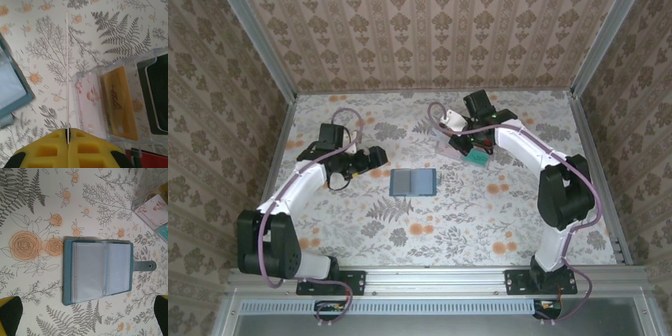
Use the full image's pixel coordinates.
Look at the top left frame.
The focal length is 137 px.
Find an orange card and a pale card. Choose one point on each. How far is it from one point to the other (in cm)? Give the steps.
Orange card: at (118, 101), depth ≈ 17.0 cm
Pale card: at (87, 104), depth ≈ 19.8 cm
Gap across the image ≈ 3.5 cm
Depth gap = 19.8 − 17.0 = 2.8 cm
Straight-line distance = √(gap across the image² + depth gap²) = √(3.5² + 2.8²) = 4.5 cm
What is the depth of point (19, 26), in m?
0.241
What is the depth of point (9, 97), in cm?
20.9
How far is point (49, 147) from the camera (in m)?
0.071
